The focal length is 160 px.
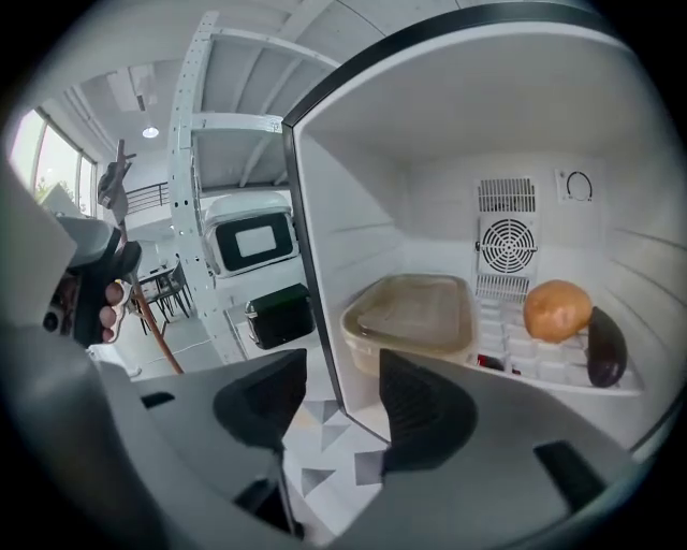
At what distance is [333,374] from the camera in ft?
0.705

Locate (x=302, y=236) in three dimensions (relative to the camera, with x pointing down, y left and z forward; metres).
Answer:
(-0.037, 0.042, 0.164)

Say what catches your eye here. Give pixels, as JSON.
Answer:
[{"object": "dark oval fruit", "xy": [607, 346]}, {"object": "orange fruit", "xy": [556, 309]}, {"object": "beige lidded container", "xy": [413, 318]}]

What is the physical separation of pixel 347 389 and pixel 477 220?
0.326 meters

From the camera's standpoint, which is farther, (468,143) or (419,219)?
(419,219)

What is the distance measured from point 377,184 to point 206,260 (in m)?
0.374

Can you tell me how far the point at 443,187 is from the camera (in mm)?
219

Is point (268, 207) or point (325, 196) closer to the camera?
point (325, 196)

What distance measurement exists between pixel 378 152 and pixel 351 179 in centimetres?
6.7

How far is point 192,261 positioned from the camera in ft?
0.876

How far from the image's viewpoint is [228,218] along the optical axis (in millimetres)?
406

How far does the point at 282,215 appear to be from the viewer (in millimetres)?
514

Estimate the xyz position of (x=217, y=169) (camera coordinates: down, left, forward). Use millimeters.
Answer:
(-398, 481, 467)

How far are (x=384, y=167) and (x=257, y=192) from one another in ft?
1.469

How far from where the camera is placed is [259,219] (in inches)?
18.46

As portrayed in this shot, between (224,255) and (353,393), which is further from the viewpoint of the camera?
(224,255)

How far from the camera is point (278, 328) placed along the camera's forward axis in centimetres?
64.2

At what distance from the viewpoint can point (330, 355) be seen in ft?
0.663
